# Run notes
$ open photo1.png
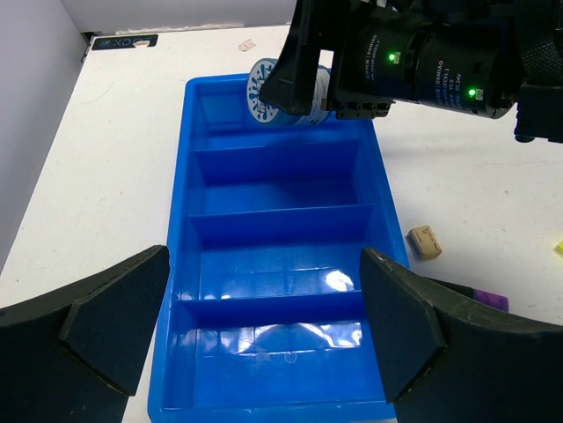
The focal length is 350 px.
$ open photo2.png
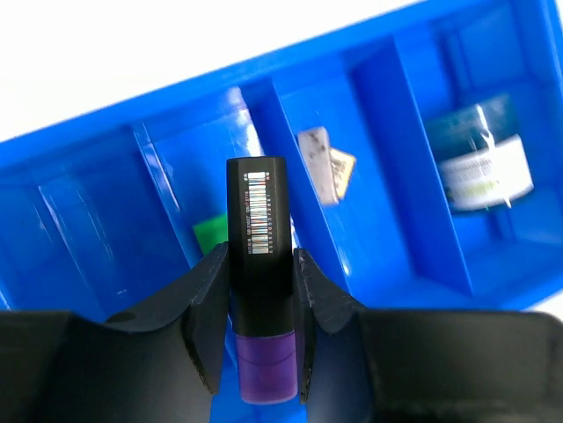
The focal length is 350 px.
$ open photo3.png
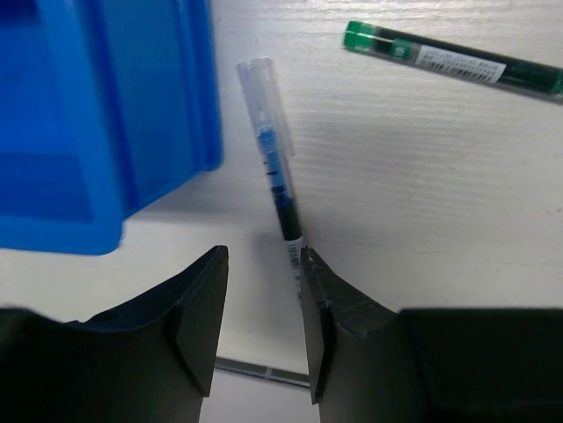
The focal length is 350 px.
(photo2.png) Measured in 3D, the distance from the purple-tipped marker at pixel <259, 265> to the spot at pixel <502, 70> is 23.0 cm.
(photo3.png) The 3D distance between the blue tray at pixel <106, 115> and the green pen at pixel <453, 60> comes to 12.2 cm.
